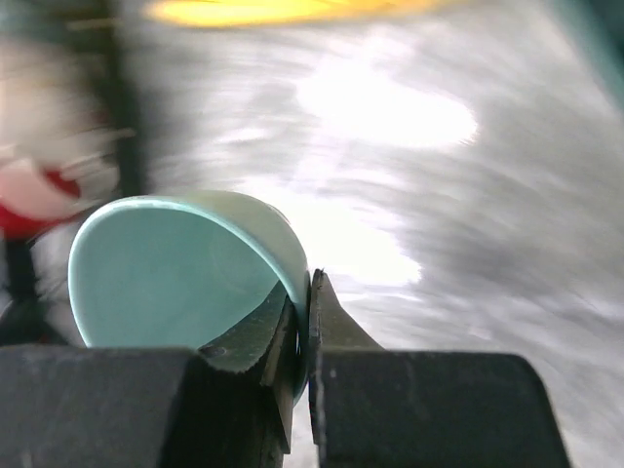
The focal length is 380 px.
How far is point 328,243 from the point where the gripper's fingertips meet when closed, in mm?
140

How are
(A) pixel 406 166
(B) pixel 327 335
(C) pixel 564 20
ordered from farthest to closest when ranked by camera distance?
1. (A) pixel 406 166
2. (C) pixel 564 20
3. (B) pixel 327 335

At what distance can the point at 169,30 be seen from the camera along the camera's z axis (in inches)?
14.35

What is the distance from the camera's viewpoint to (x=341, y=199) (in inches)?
10.91

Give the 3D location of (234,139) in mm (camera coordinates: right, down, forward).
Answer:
(-73, -80, 331)

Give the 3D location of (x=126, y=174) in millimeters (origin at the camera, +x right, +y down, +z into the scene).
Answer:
(-170, -51, 335)

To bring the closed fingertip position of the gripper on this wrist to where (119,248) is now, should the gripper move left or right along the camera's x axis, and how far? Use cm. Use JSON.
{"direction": "left", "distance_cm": 6.5}

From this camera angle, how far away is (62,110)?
1.042 feet

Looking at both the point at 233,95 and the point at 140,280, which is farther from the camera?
the point at 233,95

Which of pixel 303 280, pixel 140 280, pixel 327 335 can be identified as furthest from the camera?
pixel 140 280

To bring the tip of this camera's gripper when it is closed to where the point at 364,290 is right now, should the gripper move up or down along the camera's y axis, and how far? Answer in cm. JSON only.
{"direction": "down", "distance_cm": 2.3}

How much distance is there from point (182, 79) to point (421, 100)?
0.238 meters

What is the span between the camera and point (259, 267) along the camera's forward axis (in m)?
0.168

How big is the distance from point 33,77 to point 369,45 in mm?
262

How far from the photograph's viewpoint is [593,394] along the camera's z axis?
0.203 metres

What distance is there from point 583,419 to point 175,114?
0.395m

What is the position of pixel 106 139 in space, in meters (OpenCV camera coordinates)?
(-0.200, -0.087, 0.358)

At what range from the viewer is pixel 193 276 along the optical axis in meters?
0.163

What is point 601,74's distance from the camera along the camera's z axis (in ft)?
0.609

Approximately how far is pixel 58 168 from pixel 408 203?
308 mm

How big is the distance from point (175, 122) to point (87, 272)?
0.918ft

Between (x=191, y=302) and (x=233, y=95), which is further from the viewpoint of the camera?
(x=233, y=95)

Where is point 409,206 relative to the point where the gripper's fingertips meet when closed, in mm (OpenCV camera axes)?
(64, -35, 100)

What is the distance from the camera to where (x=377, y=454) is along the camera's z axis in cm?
2.9

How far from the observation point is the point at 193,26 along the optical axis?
1.130 ft

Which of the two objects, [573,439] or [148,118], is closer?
[573,439]

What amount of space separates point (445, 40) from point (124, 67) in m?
0.297
